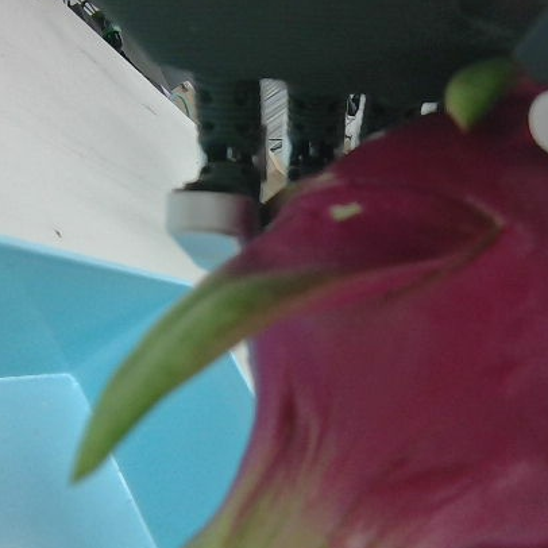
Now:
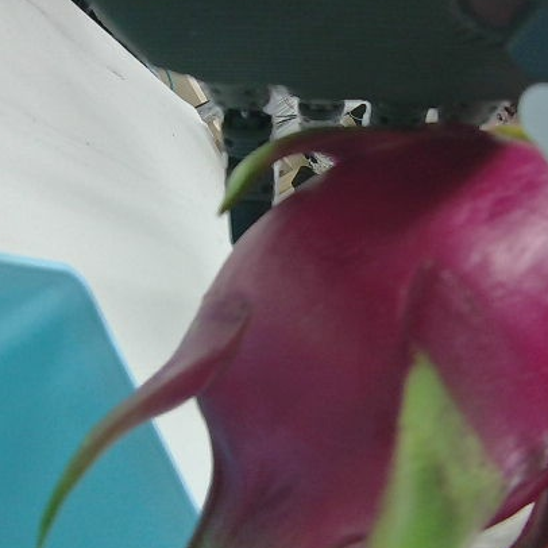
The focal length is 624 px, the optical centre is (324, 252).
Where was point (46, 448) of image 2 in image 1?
[172, 412]
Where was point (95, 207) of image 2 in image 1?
[152, 232]
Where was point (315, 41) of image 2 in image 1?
on the gripper
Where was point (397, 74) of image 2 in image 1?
on the gripper
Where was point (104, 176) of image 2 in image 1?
[154, 205]
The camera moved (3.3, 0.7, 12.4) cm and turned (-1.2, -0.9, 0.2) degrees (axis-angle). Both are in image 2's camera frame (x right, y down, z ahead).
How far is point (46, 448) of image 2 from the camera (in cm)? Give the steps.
In image 1: (172, 412)
Lens distortion: small
Corrected for the turn = (172, 412) rotated by (1.2, 0.9, -0.2) degrees = (184, 398)
Disparity in x = 184 − 46 = 138 px
Pixels from centre = 184 − 324 = -140 px
Depth = (focal length × move right − pixels from centre × move ahead) / disparity = (624 × 3.3 − (-140) × 12.4) / 138 = (2059.2 − (-1736)) / 138 = 3795.2 / 138 = 27.5 cm
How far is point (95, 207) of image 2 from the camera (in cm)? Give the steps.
In image 1: (152, 232)
Lens distortion: small
Corrected for the turn = (152, 232) rotated by (1.2, 0.9, -0.2) degrees = (162, 220)
Disparity in x = 162 − 95 = 67 px
Pixels from centre = 162 − 324 = -162 px
Depth = (focal length × move right − pixels from centre × move ahead) / disparity = (624 × 3.3 − (-162) × 12.4) / 67 = (2059.2 − (-2008.8)) / 67 = 4068 / 67 = 60.7 cm
